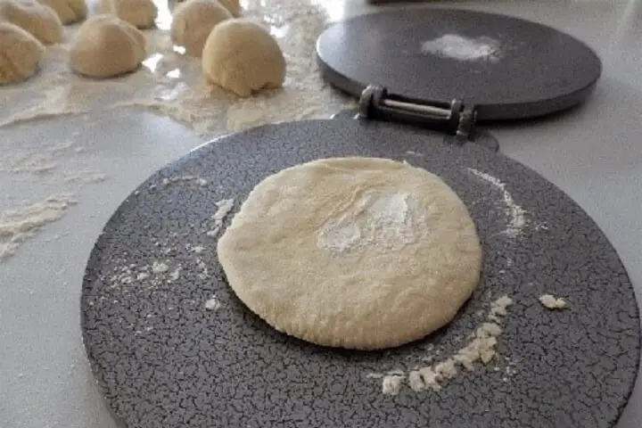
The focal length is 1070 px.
depth from camera for the round metal disc at pixel (461,61)
(in centimeters) 66.4 centimeters
Pixel (535,329) from the raw dough at pixel (353,252), distance (centimeters)? 8.5 centimeters
From the camera's point of view, which is nearer: pixel (298,13) or pixel (226,182)? pixel (226,182)
I'm trying to tell which is farther from the camera, pixel (535,329) or pixel (383,103). pixel (383,103)
